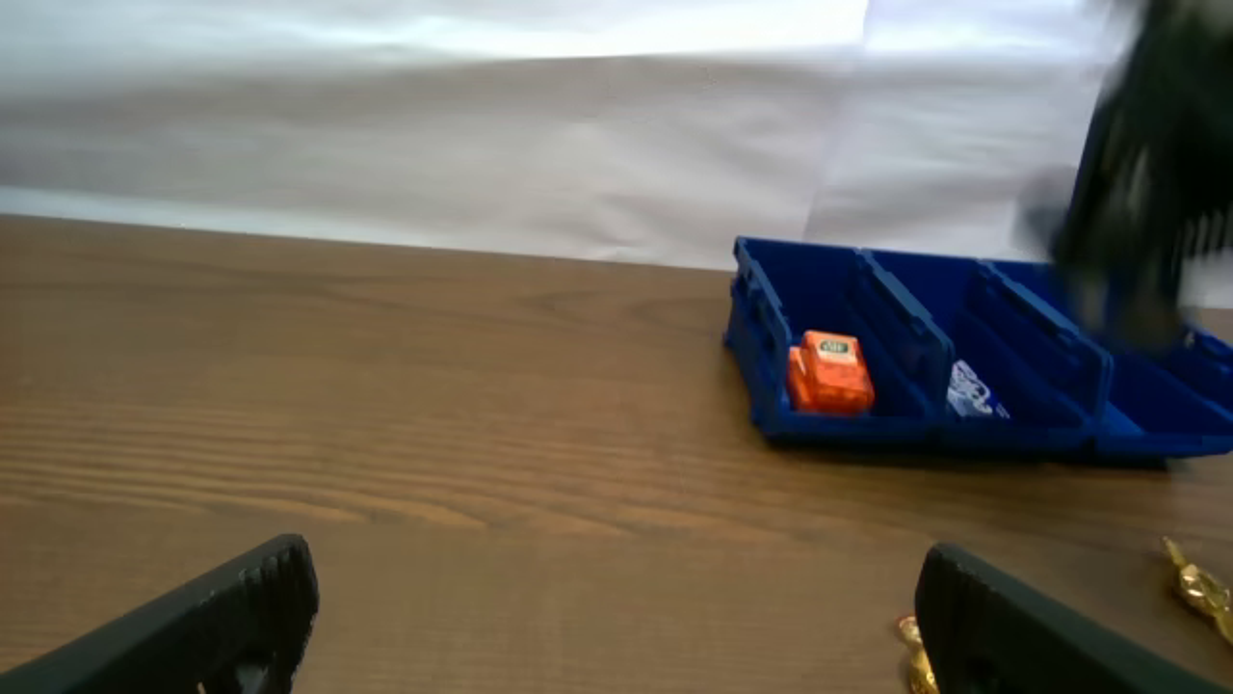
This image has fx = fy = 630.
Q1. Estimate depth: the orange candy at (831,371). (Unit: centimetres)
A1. Around 39.3cm

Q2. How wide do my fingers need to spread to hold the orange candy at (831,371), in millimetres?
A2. Around 38mm

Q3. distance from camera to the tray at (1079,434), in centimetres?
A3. Around 37.4cm

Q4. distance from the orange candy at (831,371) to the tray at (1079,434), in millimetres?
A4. Around 151mm

